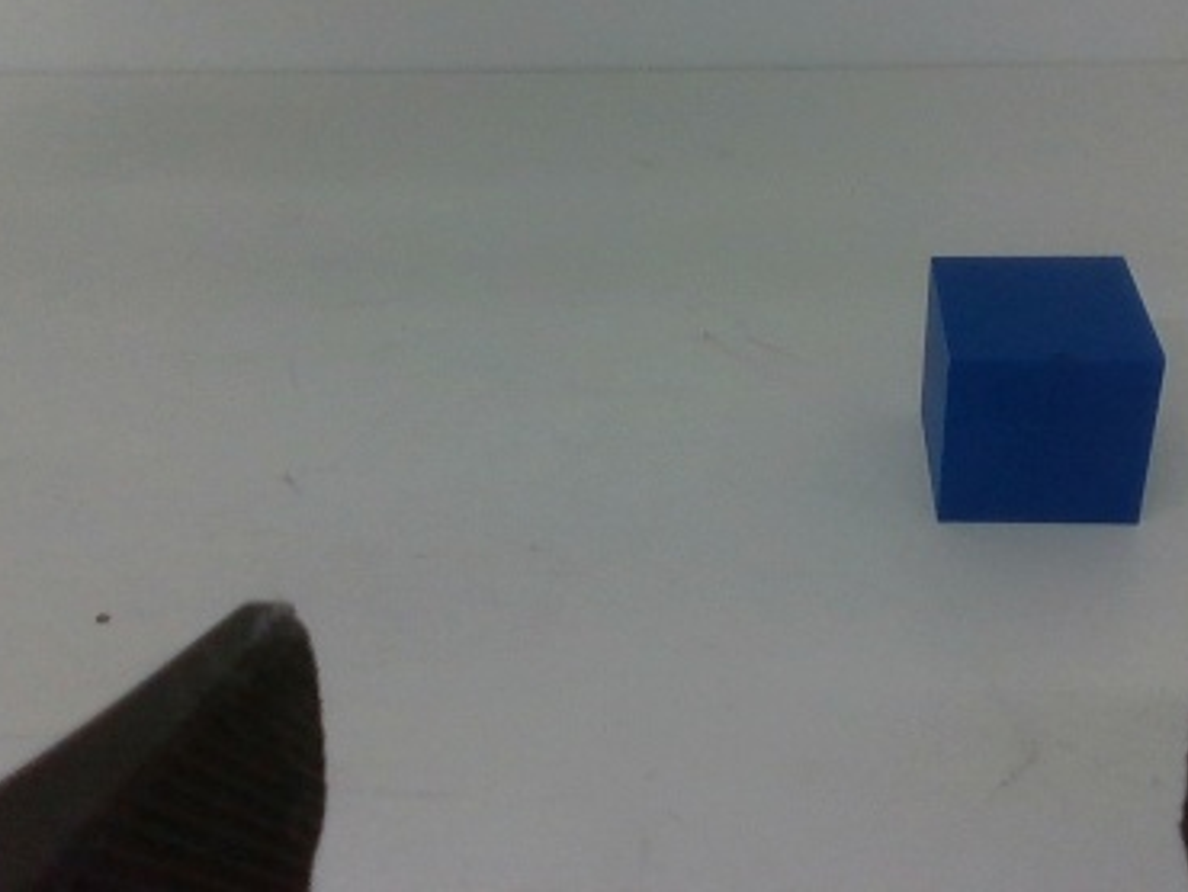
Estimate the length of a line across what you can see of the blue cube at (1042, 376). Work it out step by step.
True size ≈ 6.9 cm
Opposite edges: (1040, 520), (1045, 256)
Apparent size = sqrt((1045 - 1040)^2 + (520 - 256)^2) = 264 px
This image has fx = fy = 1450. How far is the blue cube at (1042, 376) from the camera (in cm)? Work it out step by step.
Distance = focal length * true size / apparent size = 1450 * 6.9 / 264 = 37.9 cm
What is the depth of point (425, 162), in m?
0.564
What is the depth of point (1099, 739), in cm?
31.7
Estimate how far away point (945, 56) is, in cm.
62.9
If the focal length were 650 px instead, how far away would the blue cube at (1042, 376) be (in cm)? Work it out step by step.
Distance = focal length * true size / apparent size = 650 * 6.9 / 264 = 17.0 cm
